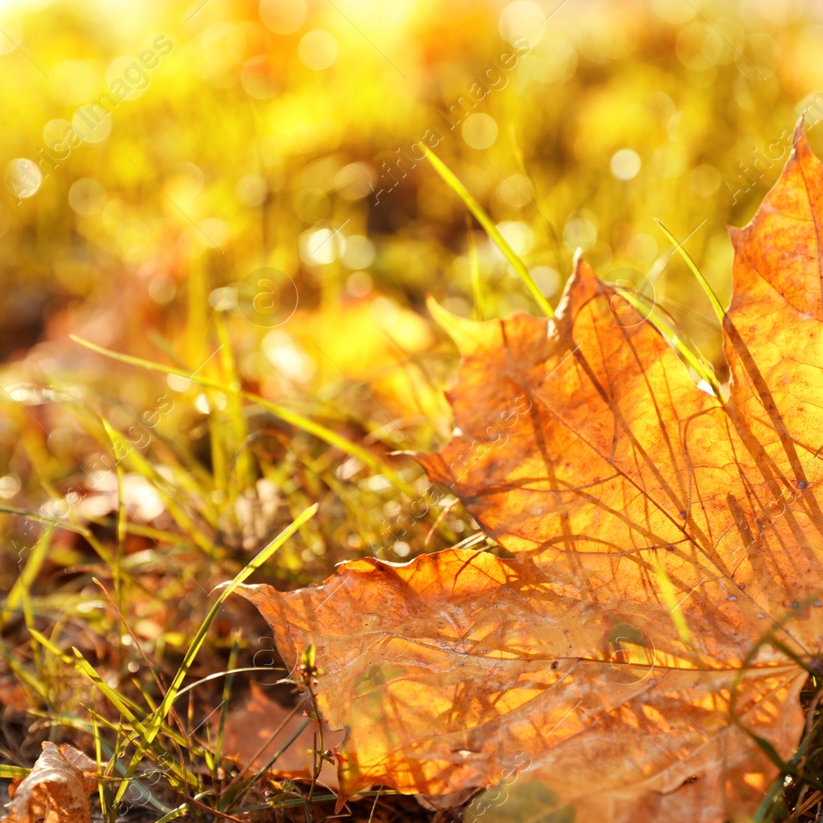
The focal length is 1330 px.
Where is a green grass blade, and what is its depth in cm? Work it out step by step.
Position in the image: (267, 407)
Edges: (72, 335), (415, 492)
Size in pixels = sqrt((415 - 72)^2 + (492 - 335)^2) = 377 px
True size ≈ 6.5 cm
Depth = focal length * true size / size in pixels = 1330 * 6.5 / 377 = 22.9 cm
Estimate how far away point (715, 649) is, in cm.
17.7
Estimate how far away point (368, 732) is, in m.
0.18
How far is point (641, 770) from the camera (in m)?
0.16
